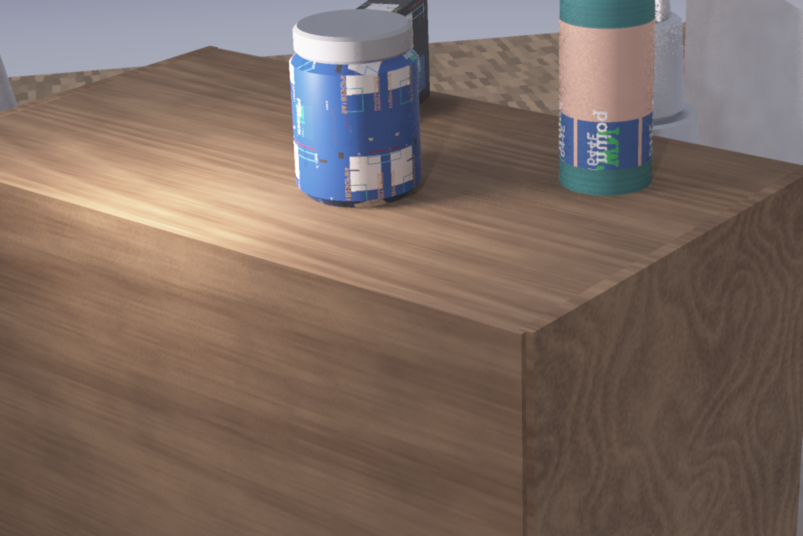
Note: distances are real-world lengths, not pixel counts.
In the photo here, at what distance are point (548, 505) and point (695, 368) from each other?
0.461 ft

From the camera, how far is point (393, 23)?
0.99 m

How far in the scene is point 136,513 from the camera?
1.08m

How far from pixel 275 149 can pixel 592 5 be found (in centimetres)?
23.5

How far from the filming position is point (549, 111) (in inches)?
210.04

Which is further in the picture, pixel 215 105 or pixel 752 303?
pixel 215 105

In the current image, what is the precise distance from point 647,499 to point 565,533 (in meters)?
0.08

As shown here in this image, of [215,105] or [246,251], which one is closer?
[246,251]

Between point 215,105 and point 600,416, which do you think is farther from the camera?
point 215,105

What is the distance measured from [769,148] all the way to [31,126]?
0.65 meters

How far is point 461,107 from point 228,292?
274 mm

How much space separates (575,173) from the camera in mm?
1010

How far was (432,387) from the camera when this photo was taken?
88.4 cm

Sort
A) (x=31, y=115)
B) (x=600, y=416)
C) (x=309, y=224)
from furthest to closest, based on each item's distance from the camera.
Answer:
(x=31, y=115), (x=309, y=224), (x=600, y=416)

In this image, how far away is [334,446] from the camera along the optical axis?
0.94 meters

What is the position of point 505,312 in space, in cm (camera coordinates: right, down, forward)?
(5.0, 2.1, 85.9)

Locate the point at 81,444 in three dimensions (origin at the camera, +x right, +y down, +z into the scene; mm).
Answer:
(-195, 107, 1092)

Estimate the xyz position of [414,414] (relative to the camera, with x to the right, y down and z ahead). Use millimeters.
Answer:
(6, 73, 898)

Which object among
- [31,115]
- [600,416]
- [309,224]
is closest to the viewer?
[600,416]

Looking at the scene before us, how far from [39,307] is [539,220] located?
31.3 centimetres

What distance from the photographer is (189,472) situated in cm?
103.1

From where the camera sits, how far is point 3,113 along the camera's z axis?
3.897 feet

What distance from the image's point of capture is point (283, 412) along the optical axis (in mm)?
962
